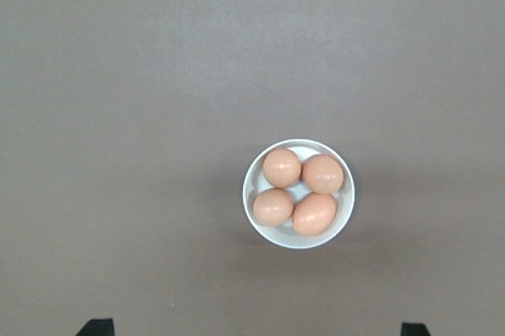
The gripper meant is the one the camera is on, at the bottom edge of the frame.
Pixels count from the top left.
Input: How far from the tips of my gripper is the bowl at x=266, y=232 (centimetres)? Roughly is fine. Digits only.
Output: 36
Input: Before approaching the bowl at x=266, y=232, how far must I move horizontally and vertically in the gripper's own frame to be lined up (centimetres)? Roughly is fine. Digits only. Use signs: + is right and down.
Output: [-2, 6]
